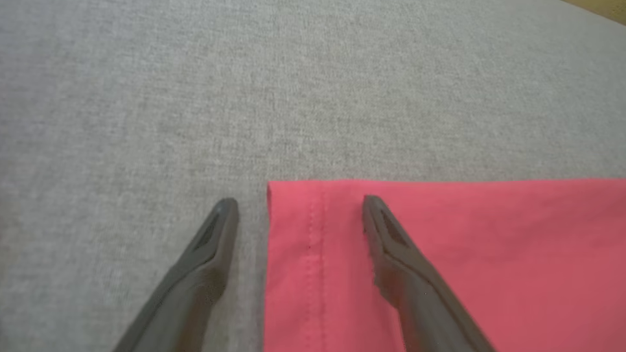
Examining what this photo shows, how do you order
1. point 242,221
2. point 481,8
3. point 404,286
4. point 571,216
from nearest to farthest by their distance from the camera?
1. point 404,286
2. point 242,221
3. point 571,216
4. point 481,8

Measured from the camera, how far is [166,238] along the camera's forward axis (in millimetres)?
89

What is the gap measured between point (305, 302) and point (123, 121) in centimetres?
8.2

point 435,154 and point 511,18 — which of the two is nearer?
point 435,154

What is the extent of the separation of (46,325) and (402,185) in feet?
0.38

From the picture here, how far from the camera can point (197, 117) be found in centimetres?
11.0

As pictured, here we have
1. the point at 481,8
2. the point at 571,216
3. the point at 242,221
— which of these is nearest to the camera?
the point at 242,221

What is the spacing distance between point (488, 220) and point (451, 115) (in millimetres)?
52

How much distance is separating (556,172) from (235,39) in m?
0.16

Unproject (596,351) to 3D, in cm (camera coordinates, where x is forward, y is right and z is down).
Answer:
(10.8, 9.9, 6.1)

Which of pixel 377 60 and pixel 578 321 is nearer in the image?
pixel 578 321

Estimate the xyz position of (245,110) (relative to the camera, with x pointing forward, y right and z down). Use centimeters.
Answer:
(11.7, -2.5, -2.4)

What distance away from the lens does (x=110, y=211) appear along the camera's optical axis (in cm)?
8.8

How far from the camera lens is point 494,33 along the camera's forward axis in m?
0.20

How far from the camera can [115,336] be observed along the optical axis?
0.250 feet

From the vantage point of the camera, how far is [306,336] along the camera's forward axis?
0.09m

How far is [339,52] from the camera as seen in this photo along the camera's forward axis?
147 mm

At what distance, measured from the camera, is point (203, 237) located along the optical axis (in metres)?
0.08

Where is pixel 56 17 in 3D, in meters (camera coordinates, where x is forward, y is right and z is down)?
(0.114, -0.098, -0.061)

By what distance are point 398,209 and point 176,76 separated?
0.10 metres

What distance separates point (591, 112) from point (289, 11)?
0.18m

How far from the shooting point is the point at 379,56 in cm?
15.3
